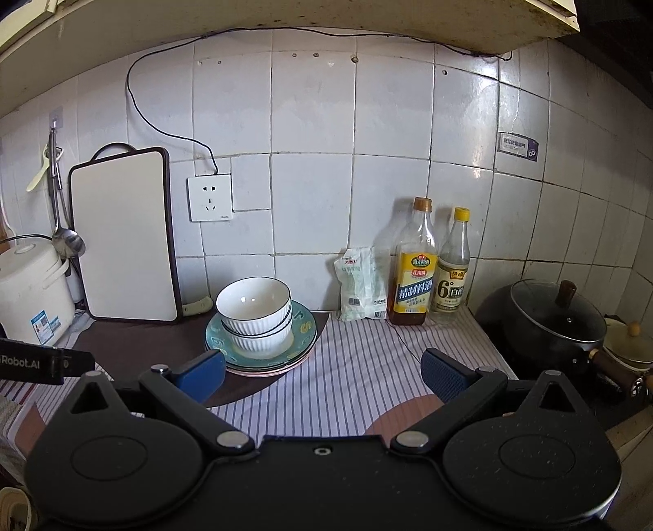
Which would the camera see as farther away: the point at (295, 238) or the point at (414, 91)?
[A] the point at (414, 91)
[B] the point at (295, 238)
[B] the point at (295, 238)
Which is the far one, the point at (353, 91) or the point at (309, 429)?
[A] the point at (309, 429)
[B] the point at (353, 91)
[B] the point at (353, 91)
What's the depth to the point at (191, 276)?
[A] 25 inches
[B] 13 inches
[A] 25 inches
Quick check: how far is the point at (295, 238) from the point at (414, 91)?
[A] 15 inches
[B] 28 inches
[A] 15 inches
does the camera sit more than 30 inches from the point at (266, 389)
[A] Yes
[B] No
[B] No
